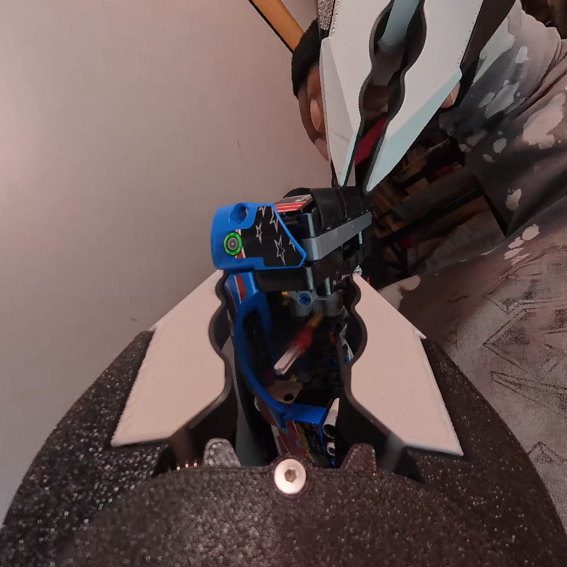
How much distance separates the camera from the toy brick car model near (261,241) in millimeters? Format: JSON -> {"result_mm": 100}
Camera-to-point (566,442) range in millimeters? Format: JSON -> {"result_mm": 163}
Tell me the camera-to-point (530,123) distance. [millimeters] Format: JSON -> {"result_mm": 309}
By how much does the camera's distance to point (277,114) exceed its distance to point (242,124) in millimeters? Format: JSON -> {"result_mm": 64}
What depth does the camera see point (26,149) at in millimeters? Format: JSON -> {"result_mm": 165}
